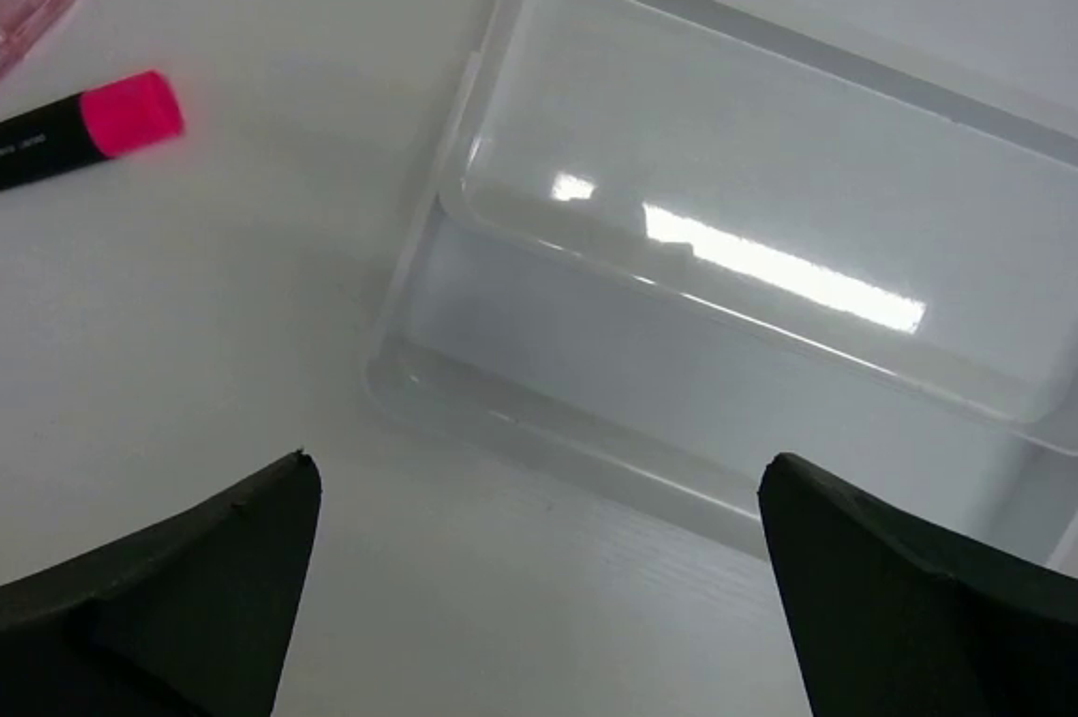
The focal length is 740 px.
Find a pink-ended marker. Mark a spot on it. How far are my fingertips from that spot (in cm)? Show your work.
Where the fingertips would meet: pixel (538, 467), depth ≈ 14.9 cm
Pink-ended marker: pixel (102, 124), depth ≈ 29.3 cm
Forward = object depth - fingertip depth = 29.3 - 14.9 = 14.4 cm
Right of the fingertips ≈ -17.8 cm
Down from the fingertips ≈ -11.6 cm
Distance = sqrt(forward^2 + right^2 + down^2) = sqrt(14.4^2 + (-17.8)^2 + (-11.6)^2) = 25.7 cm
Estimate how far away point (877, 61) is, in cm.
27.7
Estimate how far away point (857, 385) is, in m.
0.302
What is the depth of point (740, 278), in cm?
29.7
